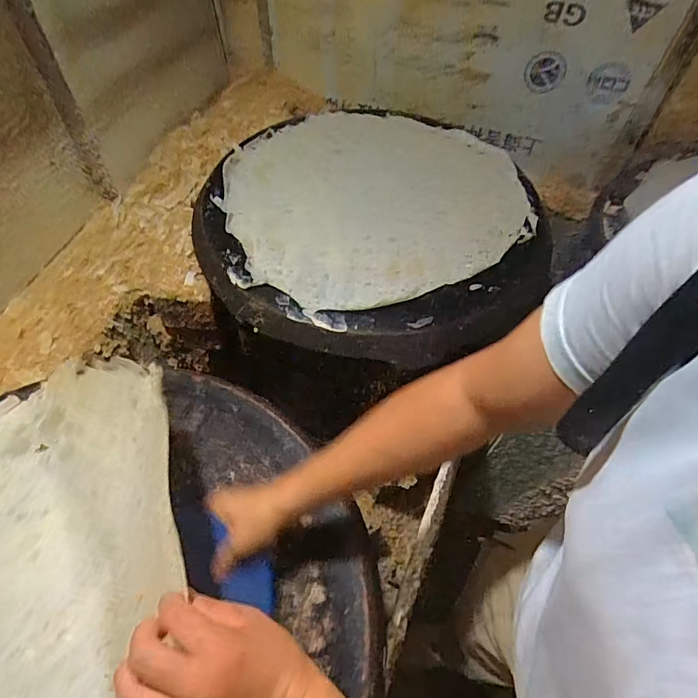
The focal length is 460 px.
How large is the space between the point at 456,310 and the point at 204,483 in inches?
16.71

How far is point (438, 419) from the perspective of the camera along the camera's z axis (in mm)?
374

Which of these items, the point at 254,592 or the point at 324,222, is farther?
the point at 324,222

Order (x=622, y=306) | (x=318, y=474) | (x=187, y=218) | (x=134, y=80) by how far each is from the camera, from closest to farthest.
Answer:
(x=622, y=306) < (x=318, y=474) < (x=187, y=218) < (x=134, y=80)

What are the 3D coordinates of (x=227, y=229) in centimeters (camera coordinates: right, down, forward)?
(-20.1, -19.8, 76.3)

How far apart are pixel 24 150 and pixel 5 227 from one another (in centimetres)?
13.2

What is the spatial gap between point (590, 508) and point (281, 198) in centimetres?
69.0

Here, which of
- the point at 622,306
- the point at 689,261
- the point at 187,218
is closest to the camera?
the point at 689,261

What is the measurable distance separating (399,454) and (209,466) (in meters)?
0.27

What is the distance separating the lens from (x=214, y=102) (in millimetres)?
1025

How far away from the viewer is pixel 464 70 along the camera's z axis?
3.484ft

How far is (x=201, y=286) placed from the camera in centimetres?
80.9

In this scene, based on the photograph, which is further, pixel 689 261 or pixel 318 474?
pixel 318 474

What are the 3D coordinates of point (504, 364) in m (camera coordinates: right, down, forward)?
(0.116, 0.012, 0.344)

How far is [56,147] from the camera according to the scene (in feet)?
2.65

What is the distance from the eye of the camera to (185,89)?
1016 mm

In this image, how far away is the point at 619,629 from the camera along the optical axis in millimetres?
220

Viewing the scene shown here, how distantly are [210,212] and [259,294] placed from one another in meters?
0.19

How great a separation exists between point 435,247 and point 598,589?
0.59 meters

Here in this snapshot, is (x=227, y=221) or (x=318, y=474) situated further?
(x=227, y=221)

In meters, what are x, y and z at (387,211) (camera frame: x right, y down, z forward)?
(0.067, -0.237, 0.798)

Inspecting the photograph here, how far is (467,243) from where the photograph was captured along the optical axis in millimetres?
763

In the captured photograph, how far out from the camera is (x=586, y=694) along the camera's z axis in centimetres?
25.1
